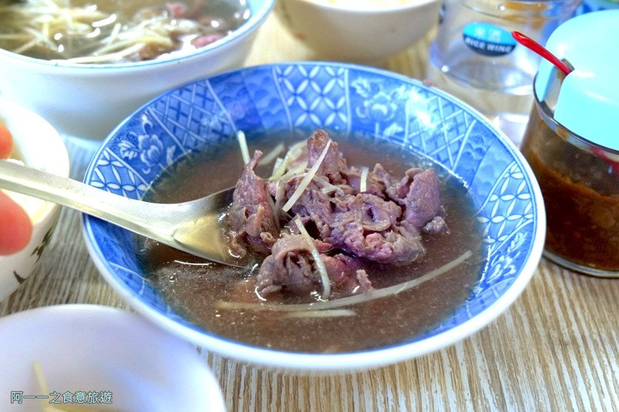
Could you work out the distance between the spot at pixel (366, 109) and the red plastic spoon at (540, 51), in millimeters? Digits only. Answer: 85
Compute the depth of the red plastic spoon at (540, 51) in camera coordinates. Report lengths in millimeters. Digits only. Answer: 276
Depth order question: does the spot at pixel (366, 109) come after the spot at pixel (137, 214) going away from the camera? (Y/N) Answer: Y
